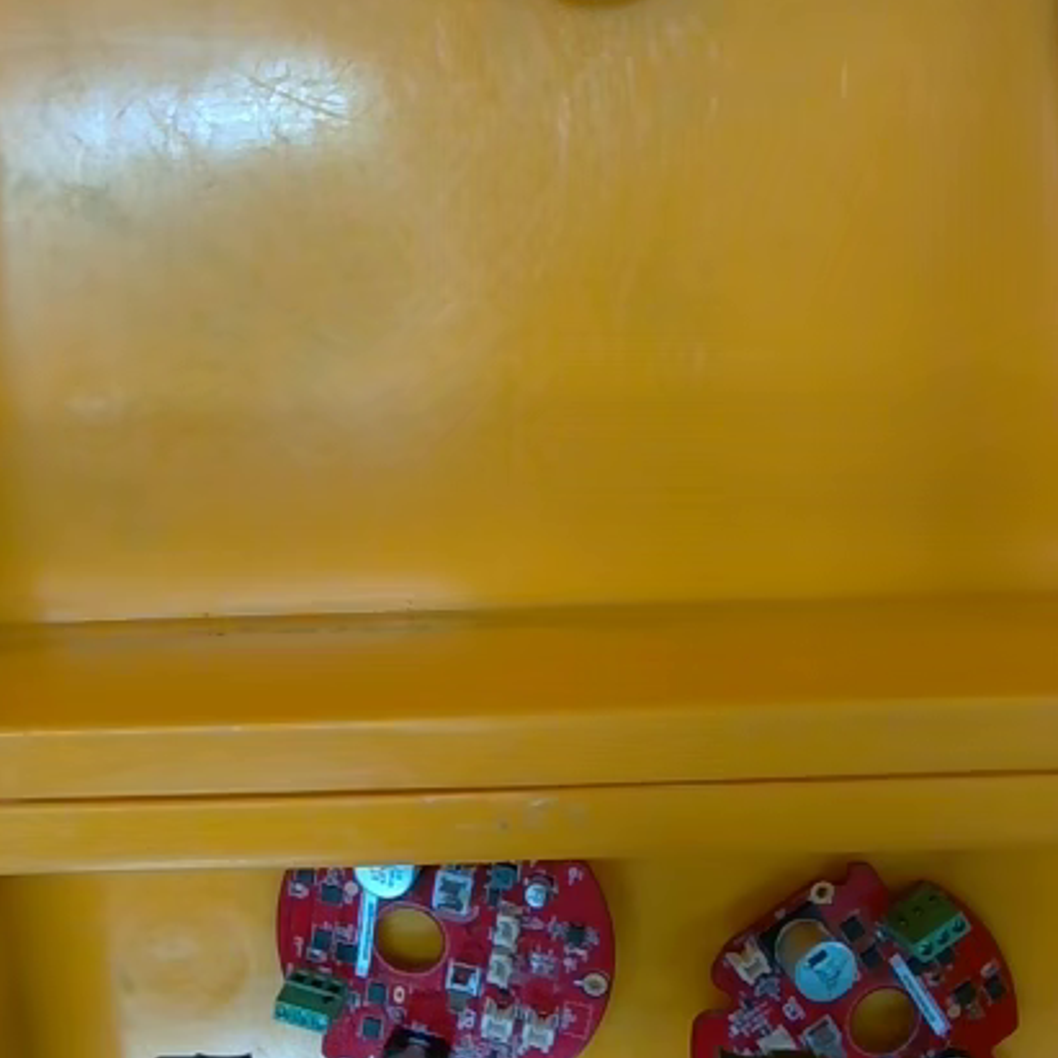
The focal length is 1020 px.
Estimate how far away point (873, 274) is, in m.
0.23
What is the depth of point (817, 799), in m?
0.20
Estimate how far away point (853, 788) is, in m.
0.20
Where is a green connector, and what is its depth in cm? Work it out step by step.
Position in the image: (928, 922)
Endpoints: (905, 898), (948, 949)
Size in pixels = √((948 - 905)² + (949 - 898)²) = 67 px
Actual size ≈ 1.7 cm
Depth = focal length × actual size / size in pixels = 1020 × 1.7 / 67 = 25.9 cm
